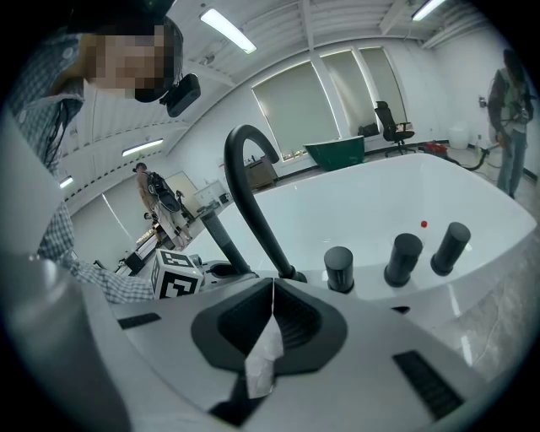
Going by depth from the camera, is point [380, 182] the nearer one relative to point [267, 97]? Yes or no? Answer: yes
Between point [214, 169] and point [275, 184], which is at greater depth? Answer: point [214, 169]
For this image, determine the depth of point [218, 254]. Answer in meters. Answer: 0.52 m
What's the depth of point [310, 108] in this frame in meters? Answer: 2.42 m
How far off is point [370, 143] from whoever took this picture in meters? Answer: 2.31 m
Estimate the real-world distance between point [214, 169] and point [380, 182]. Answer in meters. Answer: 4.29 m
